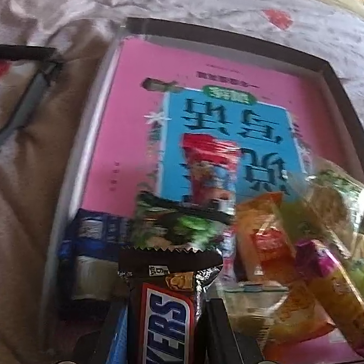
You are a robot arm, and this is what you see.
### What's the camera depth reading for the blue packet at (x=85, y=253)?
15.1 cm

### Quick one: depth of pixel (x=88, y=29)?
30.4 cm

### Determine the distance from the blue packet at (x=85, y=253) to pixel (x=319, y=57).
31.2 cm

### Do you think pixel (x=319, y=57) or pixel (x=306, y=281) is closer to the camera?
Pixel (x=306, y=281)

### depth check: pixel (x=145, y=138) vs pixel (x=340, y=4), which is farther
Pixel (x=340, y=4)

